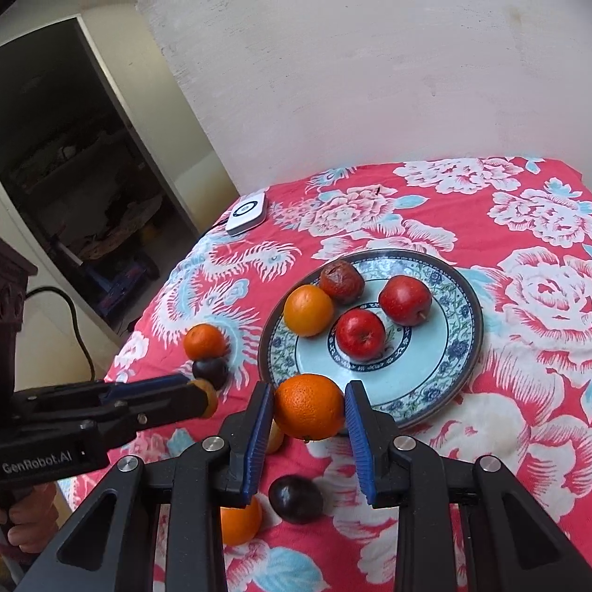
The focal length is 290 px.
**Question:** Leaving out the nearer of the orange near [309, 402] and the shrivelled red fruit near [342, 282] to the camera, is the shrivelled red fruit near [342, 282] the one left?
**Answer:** yes

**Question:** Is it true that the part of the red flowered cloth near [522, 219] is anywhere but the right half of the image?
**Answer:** no

